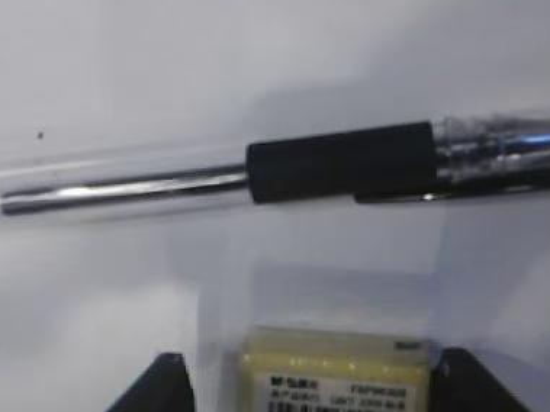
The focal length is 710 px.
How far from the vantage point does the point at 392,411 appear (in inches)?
4.52

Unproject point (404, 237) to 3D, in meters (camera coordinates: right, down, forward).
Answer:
(0.022, 0.005, 0.121)

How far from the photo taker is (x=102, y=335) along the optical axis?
0.434ft

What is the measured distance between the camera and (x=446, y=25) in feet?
0.373

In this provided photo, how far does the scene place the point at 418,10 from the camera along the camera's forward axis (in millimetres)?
114

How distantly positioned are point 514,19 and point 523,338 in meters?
0.054

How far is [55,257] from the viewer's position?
0.130 m

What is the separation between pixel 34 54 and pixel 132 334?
5.2 cm

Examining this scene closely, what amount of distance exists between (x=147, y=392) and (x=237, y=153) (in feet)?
0.139

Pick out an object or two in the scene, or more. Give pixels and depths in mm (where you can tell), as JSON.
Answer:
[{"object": "clear-barrelled black-capped pen", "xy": [285, 169]}, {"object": "small rectangular eraser", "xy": [333, 402], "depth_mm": 116}]

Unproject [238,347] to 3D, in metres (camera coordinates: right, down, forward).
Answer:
(-0.007, 0.026, 0.129)

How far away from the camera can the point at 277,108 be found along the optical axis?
120 millimetres

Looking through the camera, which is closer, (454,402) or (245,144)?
(454,402)

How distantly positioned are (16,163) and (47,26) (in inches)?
0.94

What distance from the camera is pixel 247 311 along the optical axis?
0.419 feet

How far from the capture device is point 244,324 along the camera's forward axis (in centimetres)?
12.8

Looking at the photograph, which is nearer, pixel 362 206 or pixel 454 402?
pixel 454 402
